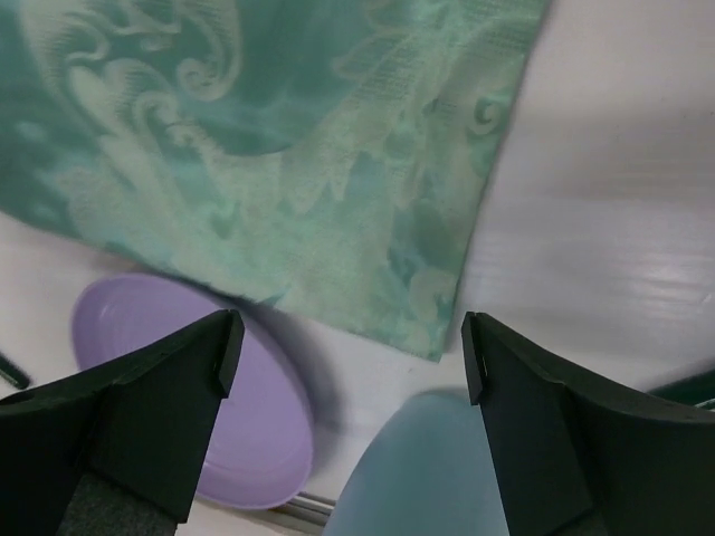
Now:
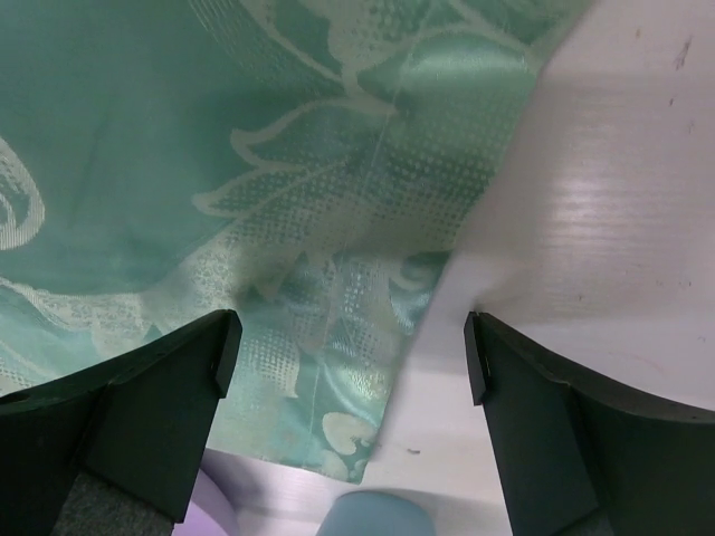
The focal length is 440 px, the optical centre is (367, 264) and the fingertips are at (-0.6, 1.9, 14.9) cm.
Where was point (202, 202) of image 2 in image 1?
[337, 65]
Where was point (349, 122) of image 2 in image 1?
out of view
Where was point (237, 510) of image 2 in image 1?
[316, 420]
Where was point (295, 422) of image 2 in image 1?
[386, 289]
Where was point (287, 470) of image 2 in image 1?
[368, 368]
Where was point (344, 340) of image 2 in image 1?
[430, 194]
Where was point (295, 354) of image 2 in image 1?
[390, 214]
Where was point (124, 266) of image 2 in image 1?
[278, 126]
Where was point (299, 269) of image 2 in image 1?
[399, 126]
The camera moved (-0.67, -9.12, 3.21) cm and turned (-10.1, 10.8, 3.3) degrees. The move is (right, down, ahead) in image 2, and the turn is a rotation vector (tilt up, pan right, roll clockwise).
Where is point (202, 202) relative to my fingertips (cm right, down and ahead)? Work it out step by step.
Same point in image 1: (337, 65)
Lens distortion: small
Corrected for the turn = (337, 65) rotated by (10.1, -10.8, -3.3) degrees = (228, -43)
Shift in y = -43 − 202 = -245 px
Pixels from centre = -43 − 264 = -307 px
Depth = (focal length × move down − pixels from centre × move ahead) / shift = (440 × (-9.12) − (-307) × 3.21) / (-245) = (-4012.8 − (-985.47)) / (-245) = -3027.33 / (-245) = 12.4 cm
Right of the camera = (x − centre x) × depth / focal length = (202 − 367) × 12.4 / 440 = -4.7 cm
Down from the camera = (y − centre y) × depth / focal length = (202 − 264) × 12.4 / 440 = -1.7 cm
From the fingertips = (right, down, depth) − fingertips = (-4.7, -1.7, 12.4) − (-0.6, 1.9, 14.9) = (-4.1, -3.6, -2.5) cm
Between the fingers? no
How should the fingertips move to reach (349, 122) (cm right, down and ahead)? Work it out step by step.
Same point in image 1: out of view, so can't triangulate
Depth ≈ 11.2 cm
Right of the camera = (x − centre x) × depth / focal length = (349 − 367) × 11.2 / 440 = -0.5 cm
Down from the camera = (y − centre y) × depth / focal length = (122 − 264) × 11.2 / 440 = -3.6 cm
From the fingertips = (right, down, depth) − fingertips = (-0.5, -3.6, 11.2) − (-0.6, 1.9, 14.9) = (0.1, -5.5, -3.7) cm
Between the fingers? no
